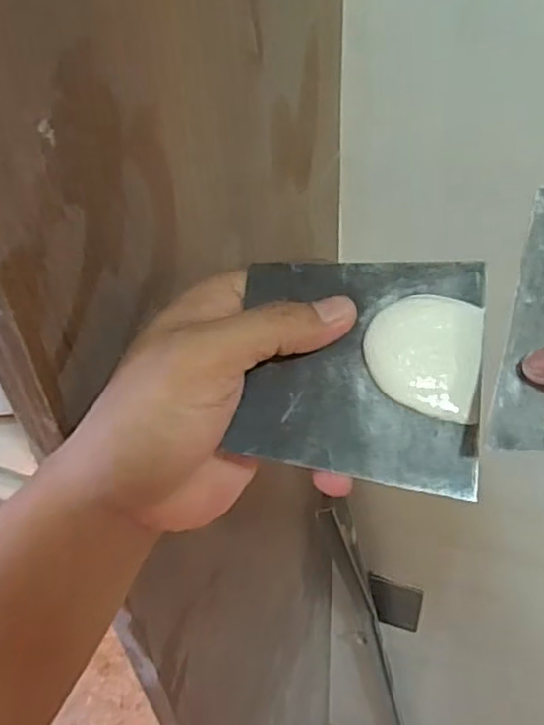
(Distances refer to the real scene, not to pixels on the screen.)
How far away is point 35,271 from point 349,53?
1.048ft

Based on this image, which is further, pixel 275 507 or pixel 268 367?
pixel 275 507

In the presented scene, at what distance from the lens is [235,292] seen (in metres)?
0.27

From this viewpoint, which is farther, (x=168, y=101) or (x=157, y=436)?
(x=168, y=101)

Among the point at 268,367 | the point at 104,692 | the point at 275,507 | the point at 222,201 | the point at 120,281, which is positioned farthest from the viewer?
the point at 104,692

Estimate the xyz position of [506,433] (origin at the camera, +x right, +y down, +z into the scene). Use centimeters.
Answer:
(8.3, 2.5, 22.2)

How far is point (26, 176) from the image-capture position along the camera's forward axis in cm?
22.4

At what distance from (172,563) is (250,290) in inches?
8.45

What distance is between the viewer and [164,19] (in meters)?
0.27

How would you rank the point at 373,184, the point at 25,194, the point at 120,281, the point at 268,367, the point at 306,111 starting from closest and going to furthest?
the point at 25,194, the point at 268,367, the point at 120,281, the point at 306,111, the point at 373,184

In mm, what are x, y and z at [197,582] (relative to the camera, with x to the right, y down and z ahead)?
(-49, 151, 459)

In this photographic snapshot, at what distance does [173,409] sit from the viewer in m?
0.23

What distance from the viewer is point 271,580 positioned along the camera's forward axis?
63.7cm

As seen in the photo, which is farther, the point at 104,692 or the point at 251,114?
the point at 104,692

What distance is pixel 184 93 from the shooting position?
0.29 m

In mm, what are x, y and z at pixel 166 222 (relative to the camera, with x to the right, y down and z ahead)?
(-47, -64, 309)

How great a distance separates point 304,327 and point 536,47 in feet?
0.97

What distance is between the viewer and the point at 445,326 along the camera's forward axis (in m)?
0.26

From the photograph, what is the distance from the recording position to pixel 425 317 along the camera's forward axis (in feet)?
0.84

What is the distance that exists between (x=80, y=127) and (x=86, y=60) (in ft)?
0.07

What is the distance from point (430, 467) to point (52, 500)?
142mm

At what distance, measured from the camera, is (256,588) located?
591 millimetres

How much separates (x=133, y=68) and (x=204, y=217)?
0.09 metres
